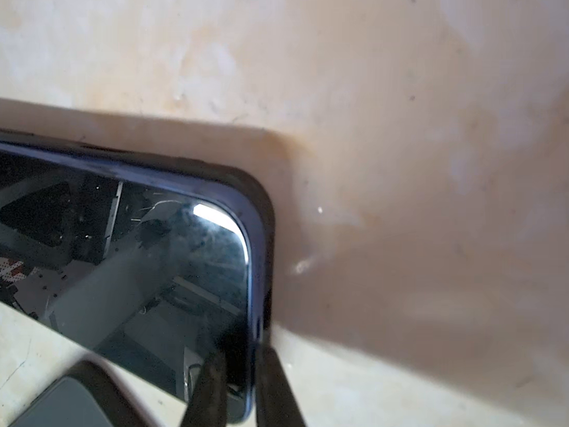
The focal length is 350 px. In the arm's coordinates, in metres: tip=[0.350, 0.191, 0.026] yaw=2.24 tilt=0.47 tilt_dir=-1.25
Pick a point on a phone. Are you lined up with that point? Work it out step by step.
Phone: at (121, 244)
Spot straight below the gripper: (240, 371)
Offset right in the picture ≈ -0.037 m
Offset up in the picture ≈ 0.028 m
Picture right, in the arm's axes = (cos(yaw), sin(yaw)) = (cos(2.24), sin(2.24)) = (-0.620, 0.784)
Picture up, in the arm's axes = (-sin(yaw), cos(yaw)) = (-0.784, -0.620)
Move = offset right × picture right + offset up × picture up = -0.037 × (-0.620, 0.784) + 0.028 × (-0.784, -0.620) = (0.001, -0.046) m
Target = tip + move = (0.350, 0.191) + (0.001, -0.046) = (0.351, 0.145) m
Distance to move = √(0.001² + (-0.046)²) = 0.046 m
Lined up (within 0.02 m)? 0.046 ≥ 0.02, so no
